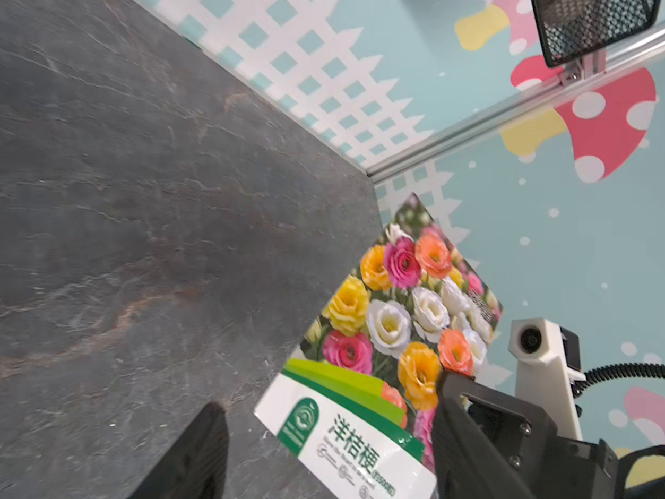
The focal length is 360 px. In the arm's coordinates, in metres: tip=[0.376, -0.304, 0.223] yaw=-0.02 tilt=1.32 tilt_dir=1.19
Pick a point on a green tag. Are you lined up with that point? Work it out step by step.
Green tag: at (303, 416)
Spot straight below the gripper: (12, 474)
Offset right in the image ≈ 0.086 m
Offset up in the image ≈ 0.025 m
Image right, in the arm's axes = (cos(yaw), sin(yaw)) = (cos(-0.02), sin(-0.02)) = (1.000, -0.020)
Image up, in the arm's axes = (-sin(yaw), cos(yaw)) = (0.020, 1.000)
Move = offset right * image right + offset up * image up = 0.086 * (1.000, -0.020) + 0.025 * (0.020, 1.000) = (0.086, 0.023) m
Target = tip + move = (0.376, -0.304) + (0.086, 0.023) = (0.462, -0.281) m
Distance to move = sqrt(0.086^2 + 0.023^2) = 0.089 m
Lined up (within 0.02 m)? 0.089 >= 0.02, so no
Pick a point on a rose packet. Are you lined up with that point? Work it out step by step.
Rose packet: at (409, 317)
Spot straight below the gripper: (12, 474)
Offset right in the image ≈ 0.137 m
Offset up in the image ≈ 0.086 m
Image right, in the arm's axes = (cos(yaw), sin(yaw)) = (cos(-0.02), sin(-0.02)) = (1.000, -0.020)
Image up, in the arm's axes = (-sin(yaw), cos(yaw)) = (0.020, 1.000)
Move = offset right * image right + offset up * image up = 0.137 * (1.000, -0.020) + 0.086 * (0.020, 1.000) = (0.139, 0.083) m
Target = tip + move = (0.376, -0.304) + (0.139, 0.083) = (0.515, -0.221) m
Distance to move = sqrt(0.139^2 + 0.083^2) = 0.162 m
Lined up (within 0.02 m)? 0.162 >= 0.02, so no
